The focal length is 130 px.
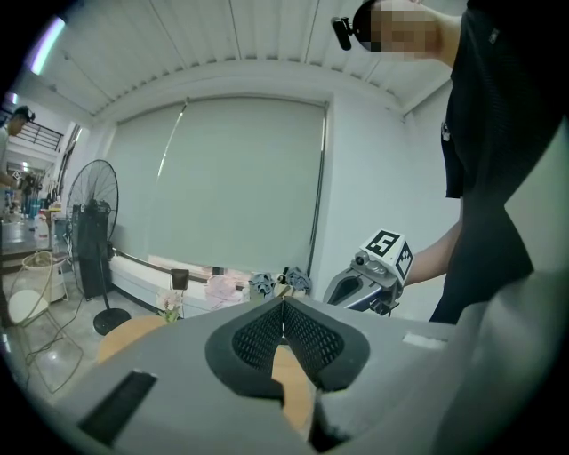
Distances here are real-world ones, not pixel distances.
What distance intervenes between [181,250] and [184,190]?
0.65 meters

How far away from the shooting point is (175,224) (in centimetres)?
123.5

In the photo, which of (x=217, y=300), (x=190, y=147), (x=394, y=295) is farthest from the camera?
(x=190, y=147)

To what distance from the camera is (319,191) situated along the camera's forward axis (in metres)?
1.30

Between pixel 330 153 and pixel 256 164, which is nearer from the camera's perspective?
pixel 330 153

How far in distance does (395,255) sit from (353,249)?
3.305ft

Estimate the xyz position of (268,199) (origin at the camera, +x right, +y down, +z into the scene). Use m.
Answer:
(-0.159, -0.271, 1.290)

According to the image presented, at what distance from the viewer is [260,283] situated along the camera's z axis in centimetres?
105.1

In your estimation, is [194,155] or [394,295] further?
[194,155]

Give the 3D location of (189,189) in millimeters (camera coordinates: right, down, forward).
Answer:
(-1007, -400, 1234)

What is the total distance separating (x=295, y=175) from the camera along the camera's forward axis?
4.254ft

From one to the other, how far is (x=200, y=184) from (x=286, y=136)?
1.04 meters

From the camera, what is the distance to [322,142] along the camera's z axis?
51.05 inches

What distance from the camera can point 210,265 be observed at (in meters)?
1.27

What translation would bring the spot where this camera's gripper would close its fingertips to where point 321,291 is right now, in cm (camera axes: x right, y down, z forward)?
(31.0, 50.4, 95.6)

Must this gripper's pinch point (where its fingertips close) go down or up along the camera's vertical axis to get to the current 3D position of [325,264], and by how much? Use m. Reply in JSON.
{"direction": "down", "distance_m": 0.256}

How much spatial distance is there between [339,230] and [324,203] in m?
0.29

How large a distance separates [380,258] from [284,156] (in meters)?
1.35

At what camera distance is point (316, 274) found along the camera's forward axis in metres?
1.11

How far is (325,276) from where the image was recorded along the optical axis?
1067mm

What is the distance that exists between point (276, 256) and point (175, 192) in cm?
131.0

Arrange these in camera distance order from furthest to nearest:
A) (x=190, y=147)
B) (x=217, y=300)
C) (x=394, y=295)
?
(x=190, y=147) > (x=217, y=300) > (x=394, y=295)

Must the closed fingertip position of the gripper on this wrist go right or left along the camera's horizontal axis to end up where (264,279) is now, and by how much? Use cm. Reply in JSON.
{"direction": "left", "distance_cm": 17.6}

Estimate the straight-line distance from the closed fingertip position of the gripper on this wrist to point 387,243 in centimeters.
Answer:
20.1

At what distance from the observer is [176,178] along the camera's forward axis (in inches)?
47.95

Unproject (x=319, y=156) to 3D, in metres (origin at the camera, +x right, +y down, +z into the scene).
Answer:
(0.373, -0.746, 1.301)
